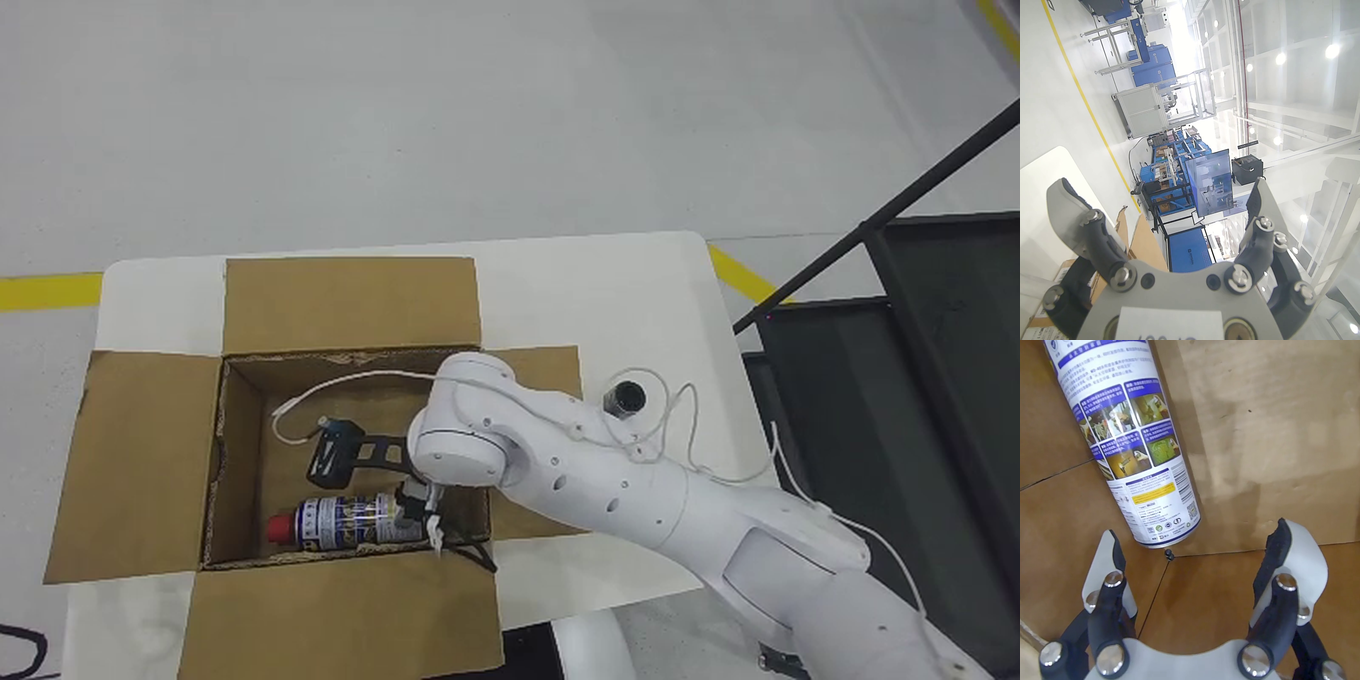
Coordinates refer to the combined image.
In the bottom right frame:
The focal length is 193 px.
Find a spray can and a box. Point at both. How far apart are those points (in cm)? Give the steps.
Spray can: pixel (1129, 432), depth ≈ 11.7 cm
Box: pixel (1282, 424), depth ≈ 14.8 cm
Offset in the image plane ≈ 11.4 cm
Depth offset = 14.8 - 11.7 = 3.1 cm
Total distance = √(offset in the image plane² + depth offset²) = √(11.4² + 3.1²) = 11.8 cm
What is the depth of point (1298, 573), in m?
0.077
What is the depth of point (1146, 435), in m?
0.120
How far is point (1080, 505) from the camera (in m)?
0.132
